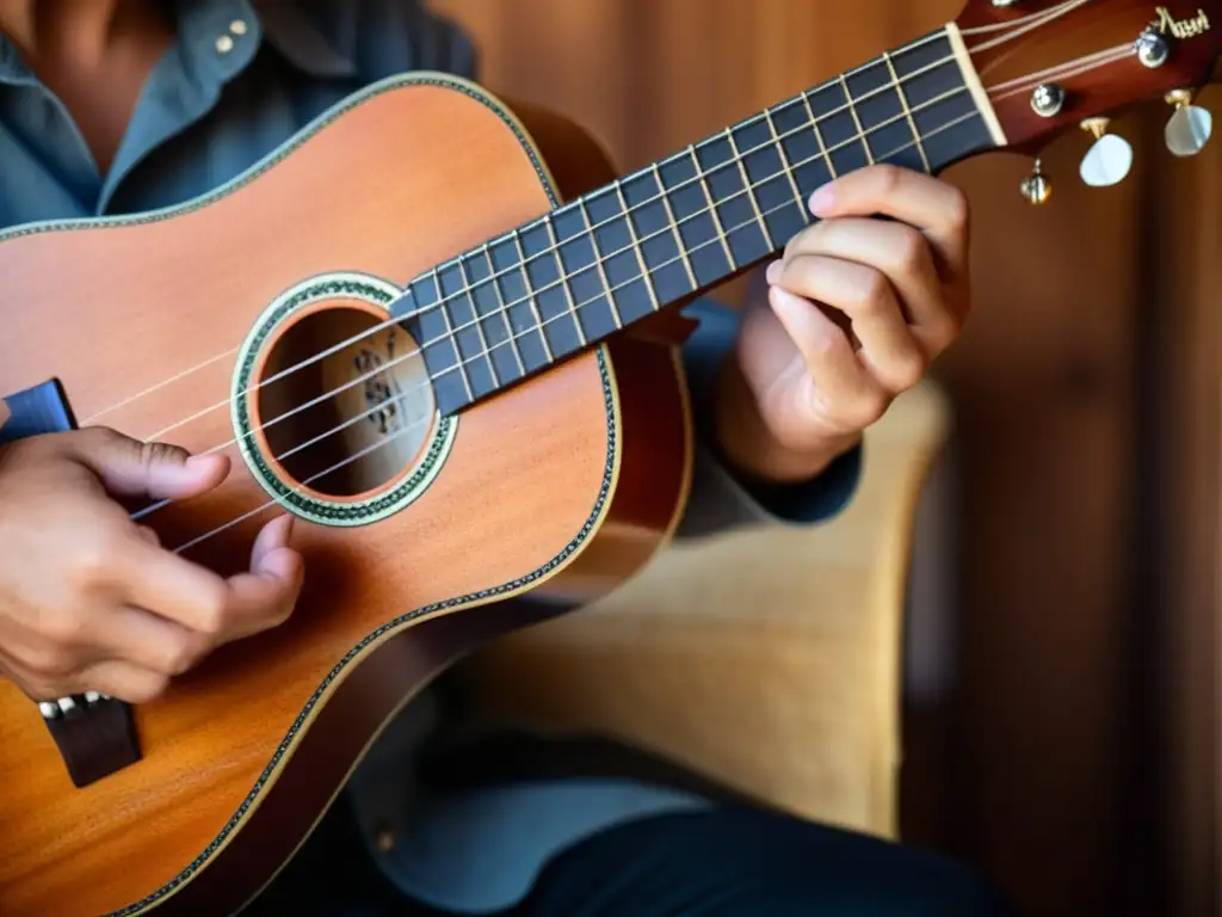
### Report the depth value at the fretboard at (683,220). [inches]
20.8 inches.

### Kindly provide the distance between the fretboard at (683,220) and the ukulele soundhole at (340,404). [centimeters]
15.1 centimeters.

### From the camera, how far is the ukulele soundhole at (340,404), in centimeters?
61.0 centimeters.

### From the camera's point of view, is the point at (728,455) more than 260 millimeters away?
Yes.

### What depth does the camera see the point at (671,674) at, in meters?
0.788 meters.

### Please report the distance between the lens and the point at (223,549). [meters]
0.573 meters.

